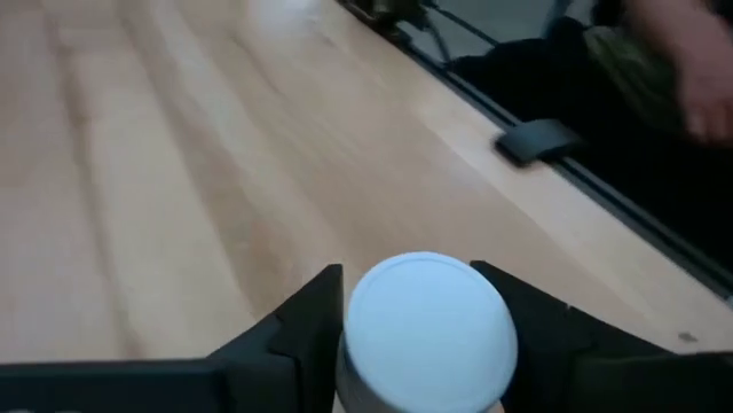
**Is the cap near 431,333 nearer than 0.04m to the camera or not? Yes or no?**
No.

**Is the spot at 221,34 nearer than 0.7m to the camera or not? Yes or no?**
Yes.

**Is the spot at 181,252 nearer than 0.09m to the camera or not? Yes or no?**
No.

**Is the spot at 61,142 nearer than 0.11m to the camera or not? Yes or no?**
No.

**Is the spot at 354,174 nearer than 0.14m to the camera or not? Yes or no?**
No.

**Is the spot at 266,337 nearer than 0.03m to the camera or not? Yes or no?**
No.

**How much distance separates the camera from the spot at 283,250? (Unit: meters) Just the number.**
0.179

